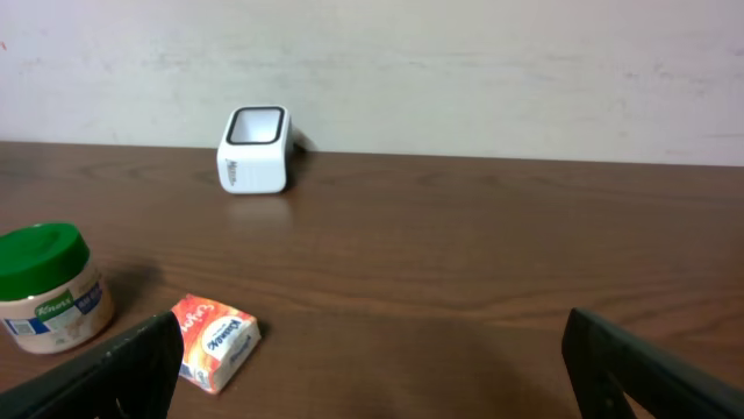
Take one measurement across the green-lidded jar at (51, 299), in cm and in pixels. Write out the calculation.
Actual size ≈ 9.8 cm
Edge pixels: (20, 230), (72, 346)
Apparent size = √((72 - 20)² + (346 - 230)²) = 127 px
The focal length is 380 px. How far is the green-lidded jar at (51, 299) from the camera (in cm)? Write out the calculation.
Distance from the camera = focal length × actual size / apparent size = 380 × 9.8 / 127 = 29.3 cm
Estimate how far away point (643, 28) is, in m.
0.478
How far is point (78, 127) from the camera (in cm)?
66.0
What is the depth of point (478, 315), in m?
0.320
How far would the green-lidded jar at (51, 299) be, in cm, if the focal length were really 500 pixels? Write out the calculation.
Distance from the camera = focal length × actual size / apparent size = 500 × 9.8 / 127 = 38.6 cm
